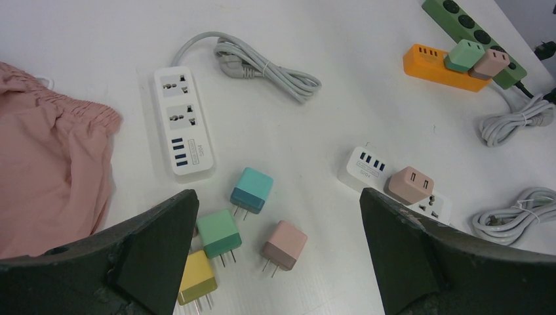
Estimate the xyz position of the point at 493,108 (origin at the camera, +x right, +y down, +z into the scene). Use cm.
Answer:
(39.7, -9.4, 52.9)

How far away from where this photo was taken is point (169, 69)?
1.261ft

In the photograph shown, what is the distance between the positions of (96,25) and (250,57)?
0.241 metres

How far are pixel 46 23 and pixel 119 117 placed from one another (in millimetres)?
201

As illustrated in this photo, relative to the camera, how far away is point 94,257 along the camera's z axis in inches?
2.64

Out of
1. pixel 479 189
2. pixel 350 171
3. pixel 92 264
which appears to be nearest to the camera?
pixel 92 264

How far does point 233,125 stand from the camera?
404mm

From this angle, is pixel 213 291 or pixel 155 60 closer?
pixel 213 291

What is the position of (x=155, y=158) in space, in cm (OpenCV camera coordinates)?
(-16.4, 0.0, 36.3)

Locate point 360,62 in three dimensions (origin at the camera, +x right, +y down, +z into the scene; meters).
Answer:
(0.139, -0.171, 0.505)

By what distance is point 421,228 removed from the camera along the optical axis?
0.294 ft

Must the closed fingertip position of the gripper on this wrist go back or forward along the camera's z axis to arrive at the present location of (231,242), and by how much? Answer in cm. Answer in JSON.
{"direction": "forward", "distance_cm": 17.4}

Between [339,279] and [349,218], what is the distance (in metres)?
0.079

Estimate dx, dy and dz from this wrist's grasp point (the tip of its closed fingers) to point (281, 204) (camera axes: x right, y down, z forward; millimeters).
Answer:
(1, 42, 224)

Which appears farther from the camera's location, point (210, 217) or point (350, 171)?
point (350, 171)

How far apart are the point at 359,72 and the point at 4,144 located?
19.11 inches

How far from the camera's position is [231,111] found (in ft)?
1.353

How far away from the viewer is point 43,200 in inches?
11.39

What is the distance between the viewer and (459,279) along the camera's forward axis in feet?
0.220

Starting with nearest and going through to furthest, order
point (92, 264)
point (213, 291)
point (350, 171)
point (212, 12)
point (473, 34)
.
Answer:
point (92, 264), point (213, 291), point (350, 171), point (212, 12), point (473, 34)

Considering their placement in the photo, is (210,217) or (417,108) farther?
(417,108)

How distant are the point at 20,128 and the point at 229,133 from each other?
0.227 meters

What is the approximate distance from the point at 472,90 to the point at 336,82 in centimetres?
27.6

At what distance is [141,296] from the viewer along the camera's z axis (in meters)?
0.088

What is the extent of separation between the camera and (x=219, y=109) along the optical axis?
410 millimetres

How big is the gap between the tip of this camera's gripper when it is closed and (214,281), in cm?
20.6

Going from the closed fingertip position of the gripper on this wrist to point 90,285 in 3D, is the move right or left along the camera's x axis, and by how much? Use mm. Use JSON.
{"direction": "left", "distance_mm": 43}
